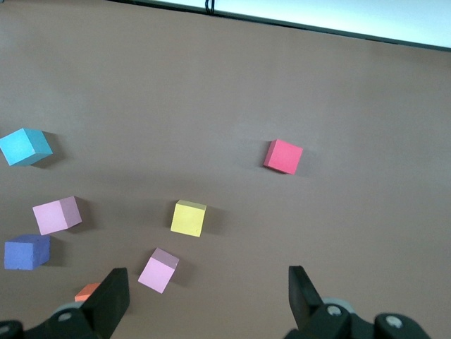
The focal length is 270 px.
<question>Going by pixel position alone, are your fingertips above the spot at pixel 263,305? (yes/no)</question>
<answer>yes</answer>
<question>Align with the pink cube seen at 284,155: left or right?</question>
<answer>right</answer>
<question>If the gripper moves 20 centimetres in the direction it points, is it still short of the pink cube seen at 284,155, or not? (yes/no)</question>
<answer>yes</answer>
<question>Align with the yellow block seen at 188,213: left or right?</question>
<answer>left</answer>
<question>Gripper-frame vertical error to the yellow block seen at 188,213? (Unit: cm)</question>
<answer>down: 7.7 centimetres</answer>
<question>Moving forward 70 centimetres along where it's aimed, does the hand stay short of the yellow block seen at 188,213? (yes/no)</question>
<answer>no</answer>
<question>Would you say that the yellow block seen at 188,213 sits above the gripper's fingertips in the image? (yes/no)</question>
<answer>yes</answer>
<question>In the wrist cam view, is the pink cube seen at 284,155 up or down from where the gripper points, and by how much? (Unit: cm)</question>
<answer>up: 4.5 centimetres</answer>
